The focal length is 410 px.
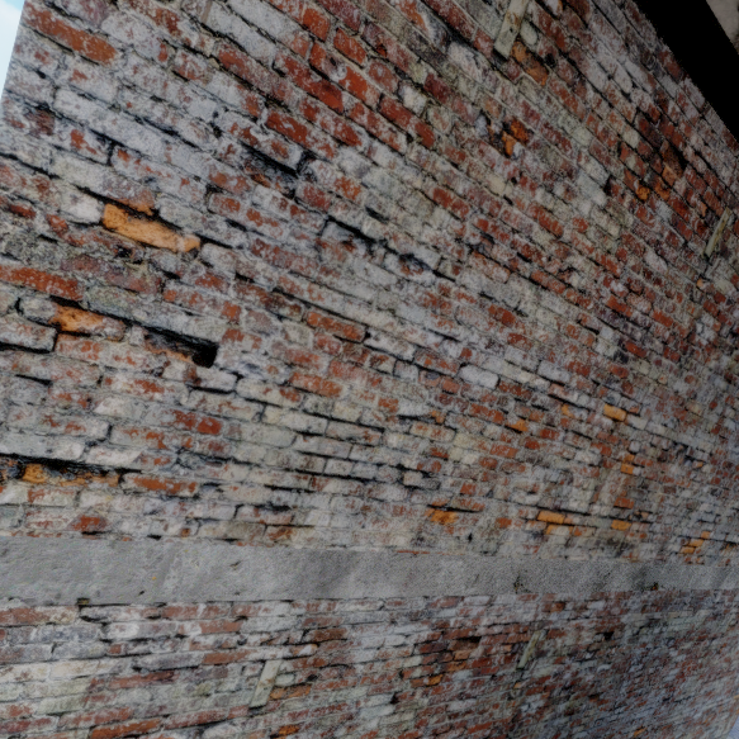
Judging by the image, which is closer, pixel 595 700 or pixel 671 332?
pixel 671 332

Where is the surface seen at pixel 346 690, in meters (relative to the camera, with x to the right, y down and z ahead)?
(-0.14, 1.98, 2.47)

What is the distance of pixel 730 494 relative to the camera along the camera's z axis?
4.35 metres

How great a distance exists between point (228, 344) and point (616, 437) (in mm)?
2907

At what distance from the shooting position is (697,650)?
16.9ft

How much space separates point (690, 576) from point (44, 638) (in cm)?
565

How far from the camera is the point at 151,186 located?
1393mm

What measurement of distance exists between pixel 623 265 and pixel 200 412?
8.66 feet

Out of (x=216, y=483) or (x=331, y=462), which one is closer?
(x=216, y=483)

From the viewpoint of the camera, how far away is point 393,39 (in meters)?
1.64

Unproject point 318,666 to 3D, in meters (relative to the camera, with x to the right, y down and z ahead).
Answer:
(-0.30, 1.72, 2.32)

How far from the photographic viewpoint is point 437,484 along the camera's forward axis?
7.81ft

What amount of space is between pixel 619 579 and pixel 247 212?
14.1 ft

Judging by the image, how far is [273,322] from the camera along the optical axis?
1.70 m

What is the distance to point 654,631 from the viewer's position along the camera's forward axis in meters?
4.39

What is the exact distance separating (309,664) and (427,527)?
102cm

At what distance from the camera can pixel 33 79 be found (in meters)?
1.19

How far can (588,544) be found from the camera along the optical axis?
131 inches

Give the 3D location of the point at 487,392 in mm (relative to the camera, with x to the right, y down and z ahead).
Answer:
(680, 136, 2372)

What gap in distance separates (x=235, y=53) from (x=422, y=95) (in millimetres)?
778

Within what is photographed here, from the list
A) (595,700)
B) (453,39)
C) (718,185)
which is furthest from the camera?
(595,700)

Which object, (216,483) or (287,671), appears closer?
(216,483)

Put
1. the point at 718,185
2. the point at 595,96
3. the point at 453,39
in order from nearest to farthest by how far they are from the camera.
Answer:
the point at 453,39, the point at 595,96, the point at 718,185
